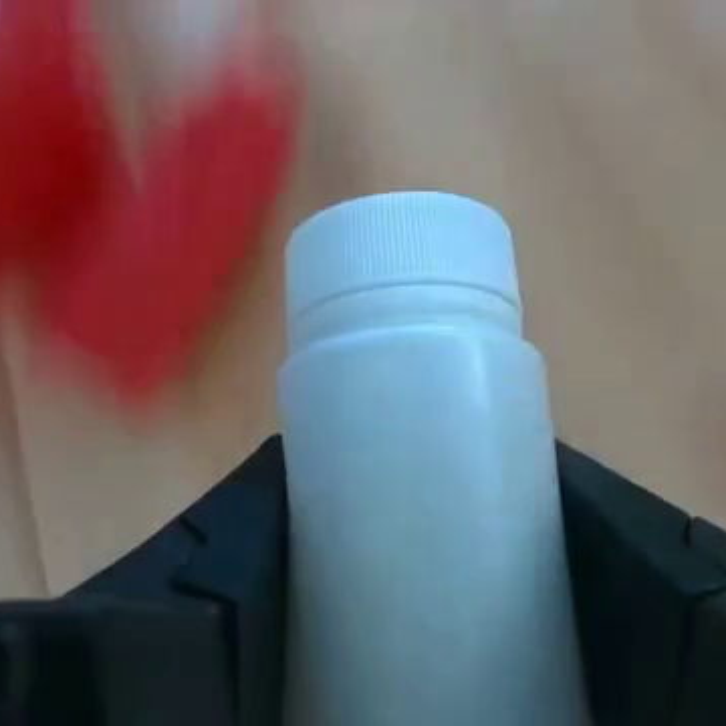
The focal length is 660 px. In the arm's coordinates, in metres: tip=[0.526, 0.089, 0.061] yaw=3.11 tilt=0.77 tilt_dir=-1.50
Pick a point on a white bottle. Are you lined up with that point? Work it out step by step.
White bottle: pixel (414, 503)
Going straight down, the gripper lands at: (433, 476)
Error right in the picture ≈ -0.003 m
Error up in the picture ≈ -0.010 m
Picture right, in the arm's axes = (cos(yaw), sin(yaw)) = (cos(3.11), sin(3.11)) = (-1.000, 0.032)
Picture up, in the arm's axes = (-sin(yaw), cos(yaw)) = (-0.032, -1.000)
Move = error right × picture right + error up × picture up = -0.003 × (-1.000, 0.032) + (-0.010) × (-0.032, -1.000) = (0.003, 0.010) m
Goal = tip + move = (0.526, 0.089) + (0.003, 0.010) = (0.529, 0.099) m
Length of the move = √(0.003² + 0.010²) = 0.010 m
Lined up (within 0.02 m)? 0.010 < 0.02, so yes
